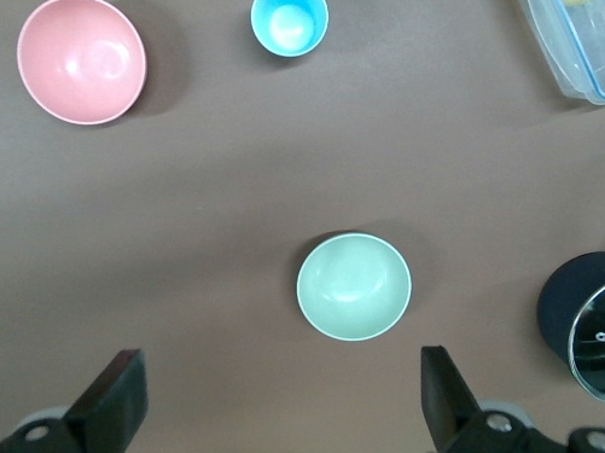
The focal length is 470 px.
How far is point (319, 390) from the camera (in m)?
0.633
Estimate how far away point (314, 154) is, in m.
0.568
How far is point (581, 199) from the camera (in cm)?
58.3
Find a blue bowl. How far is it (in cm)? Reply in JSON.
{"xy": [290, 12], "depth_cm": 52.9}
